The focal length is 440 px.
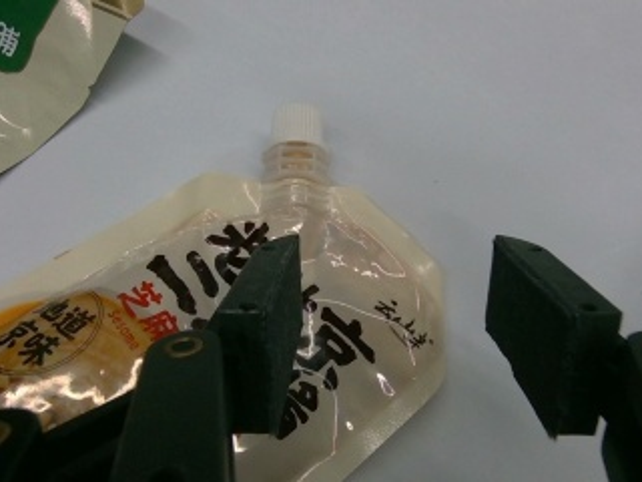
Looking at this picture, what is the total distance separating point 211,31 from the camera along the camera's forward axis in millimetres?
181

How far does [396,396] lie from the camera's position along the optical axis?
0.387 ft

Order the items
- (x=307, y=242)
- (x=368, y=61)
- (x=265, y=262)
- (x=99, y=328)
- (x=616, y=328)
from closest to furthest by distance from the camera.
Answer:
(x=616, y=328), (x=265, y=262), (x=99, y=328), (x=307, y=242), (x=368, y=61)

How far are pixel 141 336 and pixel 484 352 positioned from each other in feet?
0.31

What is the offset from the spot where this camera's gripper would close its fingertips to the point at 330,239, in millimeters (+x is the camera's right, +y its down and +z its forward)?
(-15, -7, 26)

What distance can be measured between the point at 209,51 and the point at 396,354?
5.37 inches

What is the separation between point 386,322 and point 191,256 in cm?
5.9

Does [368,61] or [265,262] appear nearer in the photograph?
[265,262]

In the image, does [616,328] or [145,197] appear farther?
[145,197]

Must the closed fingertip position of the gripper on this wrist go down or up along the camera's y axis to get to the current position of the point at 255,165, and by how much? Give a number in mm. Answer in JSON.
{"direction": "up", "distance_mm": 32}

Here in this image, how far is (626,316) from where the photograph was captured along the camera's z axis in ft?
0.44

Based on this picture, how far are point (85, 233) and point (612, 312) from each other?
0.14m

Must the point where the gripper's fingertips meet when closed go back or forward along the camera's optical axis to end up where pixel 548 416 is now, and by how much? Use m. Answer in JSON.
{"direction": "back", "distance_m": 0.040}

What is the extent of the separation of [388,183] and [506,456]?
0.09 metres

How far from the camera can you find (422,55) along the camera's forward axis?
186 millimetres

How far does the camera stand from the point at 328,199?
14.5cm

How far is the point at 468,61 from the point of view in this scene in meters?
0.19

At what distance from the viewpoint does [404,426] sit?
0.378 feet

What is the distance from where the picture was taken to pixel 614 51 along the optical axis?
20.1 cm

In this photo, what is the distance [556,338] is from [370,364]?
0.06m

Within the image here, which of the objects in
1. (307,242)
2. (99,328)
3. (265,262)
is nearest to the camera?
(265,262)

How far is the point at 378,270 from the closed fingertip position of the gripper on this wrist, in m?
0.02

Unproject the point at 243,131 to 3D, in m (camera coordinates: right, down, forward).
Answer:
(-0.027, -0.039, 0.158)

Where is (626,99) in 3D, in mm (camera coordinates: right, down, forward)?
(139, -64, 185)

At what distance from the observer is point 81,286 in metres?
0.12

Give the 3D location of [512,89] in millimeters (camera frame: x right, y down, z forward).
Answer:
(83, -66, 181)

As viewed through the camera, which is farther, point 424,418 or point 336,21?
point 336,21
